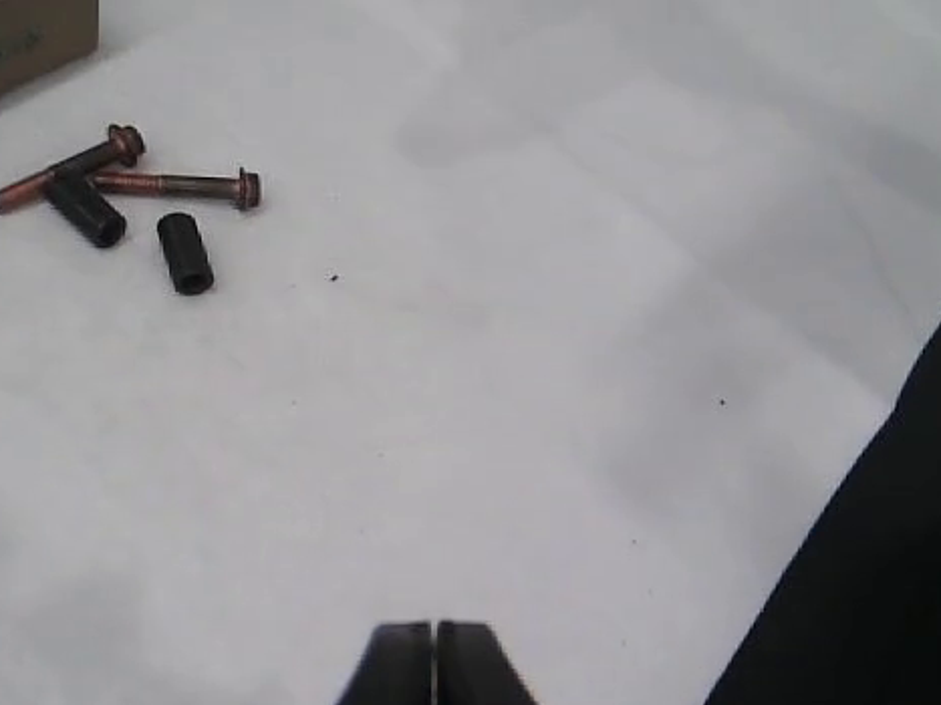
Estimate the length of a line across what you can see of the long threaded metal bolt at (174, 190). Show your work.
Real span ≈ 7.4 cm
Opposite edges: (99, 190), (260, 190)
Apparent span = 260 - 99 = 161 px
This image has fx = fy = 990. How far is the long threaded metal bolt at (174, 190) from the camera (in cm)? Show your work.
Distance = focal length × real span / apparent span = 990 × 7.4 / 161 = 45.5 cm
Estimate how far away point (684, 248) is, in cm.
56.4
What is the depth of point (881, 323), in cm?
57.7
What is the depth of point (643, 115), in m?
0.62
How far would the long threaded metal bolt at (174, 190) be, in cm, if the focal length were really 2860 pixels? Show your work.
Distance = focal length × real span / apparent span = 2860 × 7.4 / 161 = 131.5 cm
